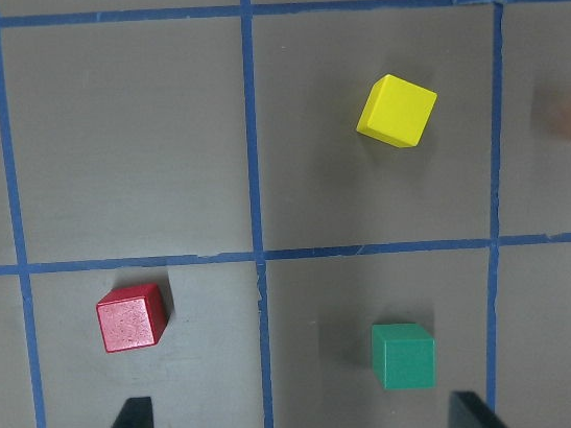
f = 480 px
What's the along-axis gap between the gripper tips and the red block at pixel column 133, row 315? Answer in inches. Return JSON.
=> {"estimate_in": 11.2}
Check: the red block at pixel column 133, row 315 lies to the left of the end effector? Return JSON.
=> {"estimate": true}
